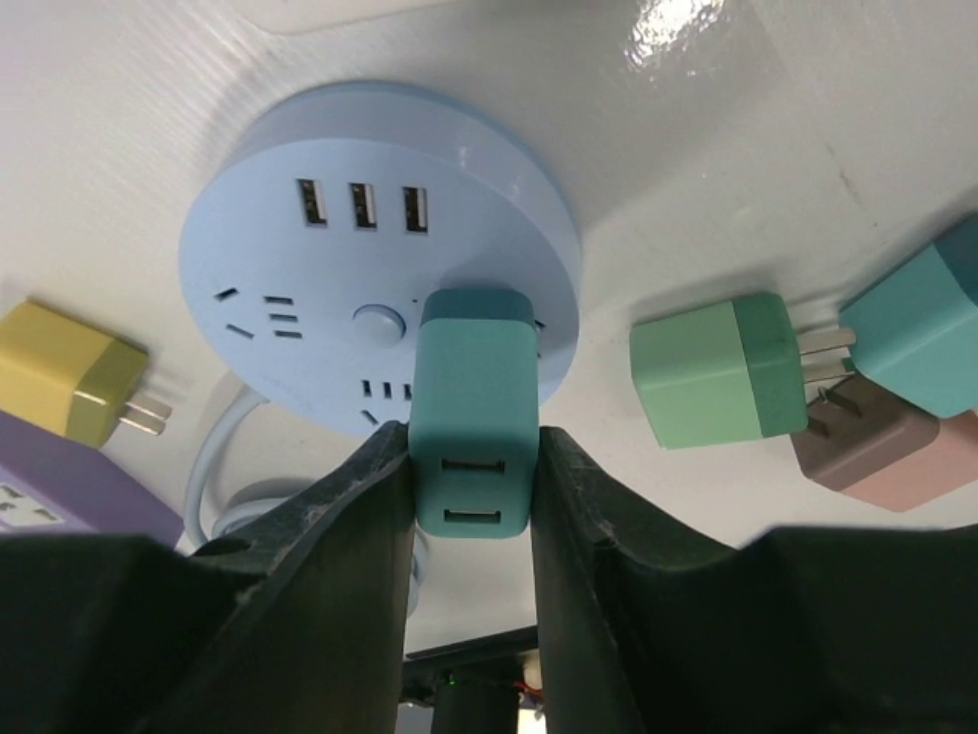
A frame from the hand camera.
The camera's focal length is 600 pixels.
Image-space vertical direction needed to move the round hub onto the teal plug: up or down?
down
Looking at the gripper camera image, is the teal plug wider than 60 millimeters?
No.
